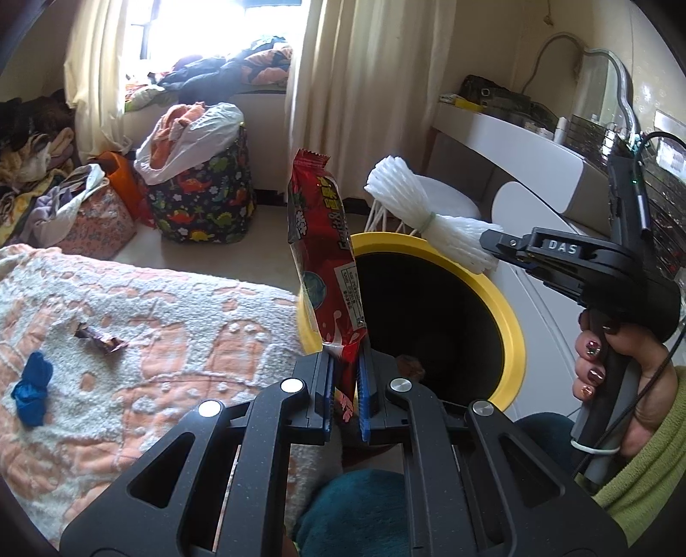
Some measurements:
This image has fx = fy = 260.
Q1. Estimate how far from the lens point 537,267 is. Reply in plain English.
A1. Along the camera's viewing axis, point 537,267 is 6.9 inches out.

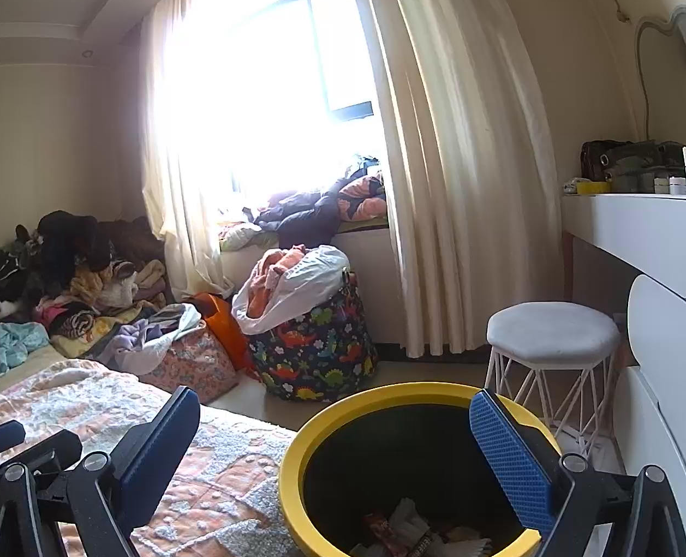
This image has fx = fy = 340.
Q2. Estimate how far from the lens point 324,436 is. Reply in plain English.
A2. Along the camera's viewing axis, point 324,436 is 12.9 inches out.

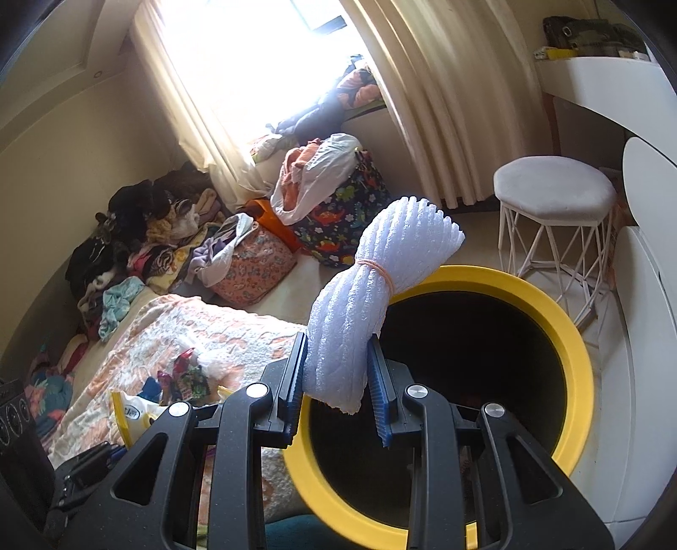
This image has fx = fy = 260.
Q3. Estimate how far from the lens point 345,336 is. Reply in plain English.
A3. Along the camera's viewing axis, point 345,336 is 4.0 inches out.

